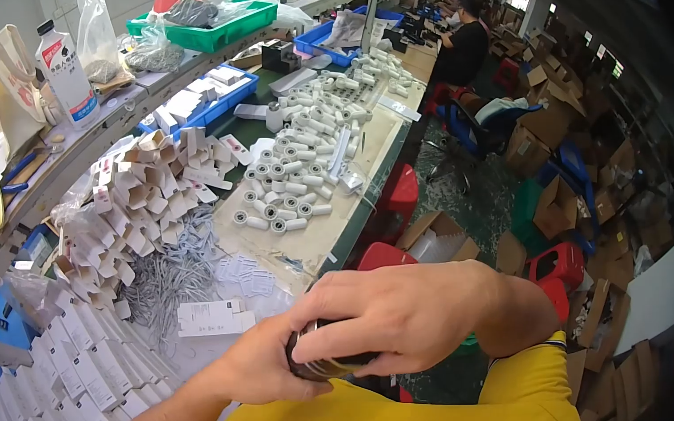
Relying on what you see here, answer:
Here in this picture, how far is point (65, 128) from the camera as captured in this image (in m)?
0.289

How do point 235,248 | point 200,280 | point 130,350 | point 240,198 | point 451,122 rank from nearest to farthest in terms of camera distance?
point 130,350, point 200,280, point 235,248, point 240,198, point 451,122

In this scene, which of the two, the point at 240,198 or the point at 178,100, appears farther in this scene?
the point at 178,100

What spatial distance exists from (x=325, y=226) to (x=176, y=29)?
697 mm

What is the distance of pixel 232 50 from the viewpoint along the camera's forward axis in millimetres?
534

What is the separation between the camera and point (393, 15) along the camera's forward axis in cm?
188.9

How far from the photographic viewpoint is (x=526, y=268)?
1.741 meters

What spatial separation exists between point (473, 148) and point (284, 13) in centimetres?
149.8

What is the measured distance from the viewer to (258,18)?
1.666 ft

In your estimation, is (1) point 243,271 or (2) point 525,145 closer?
(1) point 243,271

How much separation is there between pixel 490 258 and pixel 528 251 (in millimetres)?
507

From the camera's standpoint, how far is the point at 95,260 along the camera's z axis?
479 mm

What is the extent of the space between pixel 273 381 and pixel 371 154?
3.139 ft

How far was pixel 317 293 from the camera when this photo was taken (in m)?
0.187

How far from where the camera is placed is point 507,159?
7.159 ft

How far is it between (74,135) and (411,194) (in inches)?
52.90

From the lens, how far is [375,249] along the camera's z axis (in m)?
1.128

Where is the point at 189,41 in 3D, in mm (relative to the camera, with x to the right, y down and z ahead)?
(-303, -370, 440)

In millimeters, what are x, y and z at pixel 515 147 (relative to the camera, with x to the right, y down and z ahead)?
(1748, -568, 2166)

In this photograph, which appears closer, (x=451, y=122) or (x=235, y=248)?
(x=235, y=248)

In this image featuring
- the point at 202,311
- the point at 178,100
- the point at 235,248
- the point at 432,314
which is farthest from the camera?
the point at 178,100

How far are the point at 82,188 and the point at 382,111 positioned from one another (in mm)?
1306

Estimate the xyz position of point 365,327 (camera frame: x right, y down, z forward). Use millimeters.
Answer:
(21, 75, 165)
